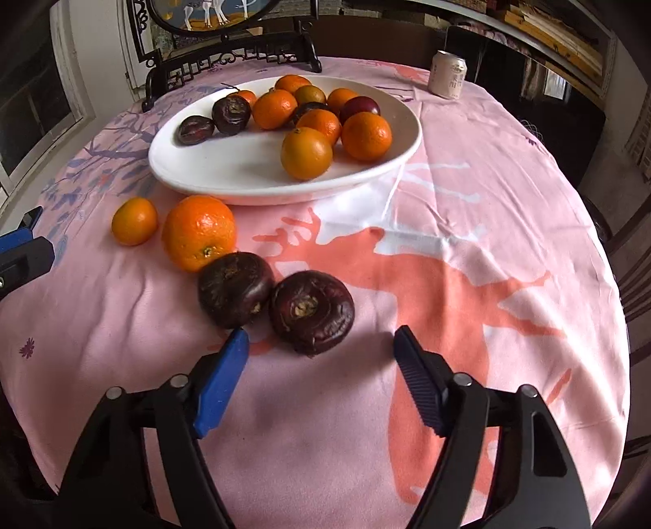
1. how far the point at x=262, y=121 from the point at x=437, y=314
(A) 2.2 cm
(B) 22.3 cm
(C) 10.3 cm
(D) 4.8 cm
(B) 22.3 cm
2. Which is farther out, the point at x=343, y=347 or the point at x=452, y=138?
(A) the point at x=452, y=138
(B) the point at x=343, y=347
(A) the point at x=452, y=138
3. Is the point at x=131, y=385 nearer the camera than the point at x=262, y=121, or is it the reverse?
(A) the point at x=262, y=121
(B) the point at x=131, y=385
(B) the point at x=131, y=385
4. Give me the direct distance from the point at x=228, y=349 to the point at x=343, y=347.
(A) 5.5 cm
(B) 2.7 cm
(A) 5.5 cm
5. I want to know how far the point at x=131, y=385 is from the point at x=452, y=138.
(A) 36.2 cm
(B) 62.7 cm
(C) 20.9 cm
(A) 36.2 cm
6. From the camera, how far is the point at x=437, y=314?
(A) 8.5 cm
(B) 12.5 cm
(B) 12.5 cm
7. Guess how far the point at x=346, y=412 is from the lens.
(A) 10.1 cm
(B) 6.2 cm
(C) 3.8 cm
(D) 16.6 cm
(A) 10.1 cm
